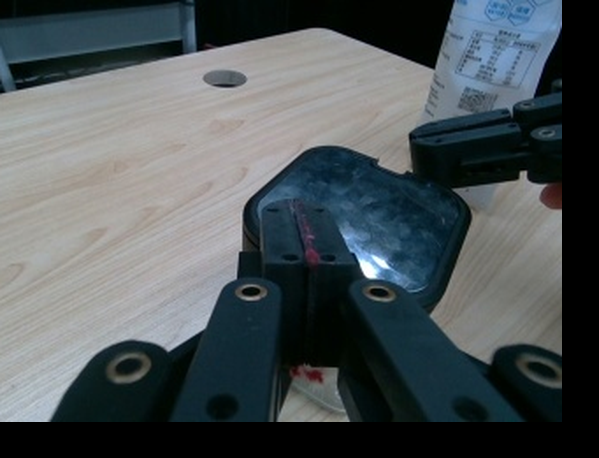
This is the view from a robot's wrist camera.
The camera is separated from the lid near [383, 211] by 14 cm.
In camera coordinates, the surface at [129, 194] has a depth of 27 cm.
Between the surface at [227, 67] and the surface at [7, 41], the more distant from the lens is the surface at [7, 41].
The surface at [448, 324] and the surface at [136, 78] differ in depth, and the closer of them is the surface at [448, 324].
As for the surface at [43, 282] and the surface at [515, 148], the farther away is the surface at [43, 282].
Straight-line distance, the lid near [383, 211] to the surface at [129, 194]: 19 cm.
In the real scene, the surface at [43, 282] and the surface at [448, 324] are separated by 23 cm, point to point.
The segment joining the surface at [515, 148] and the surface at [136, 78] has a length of 38 cm.
